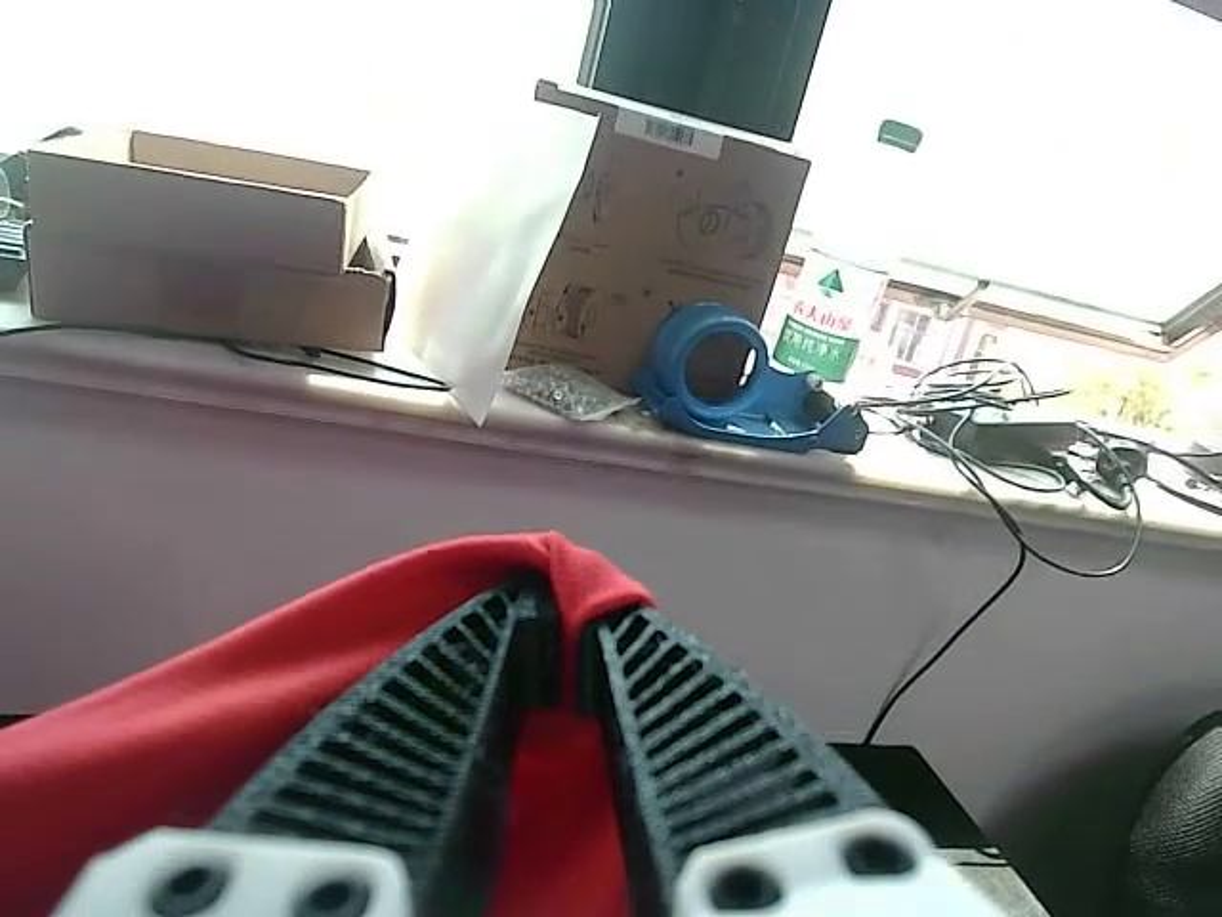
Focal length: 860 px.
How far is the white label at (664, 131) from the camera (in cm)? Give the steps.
Actual span ≈ 7.1 cm
Opposite edges: (618, 119), (721, 147)
Span in the image = √((721 - 618)² + (147 - 119)²) = 107 px
Depth = focal length × actual span / span in the image = 860 × 7.1 / 107 = 57.1 cm
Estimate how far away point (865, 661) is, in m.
0.728
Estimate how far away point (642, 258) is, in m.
0.603
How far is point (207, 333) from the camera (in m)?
0.527
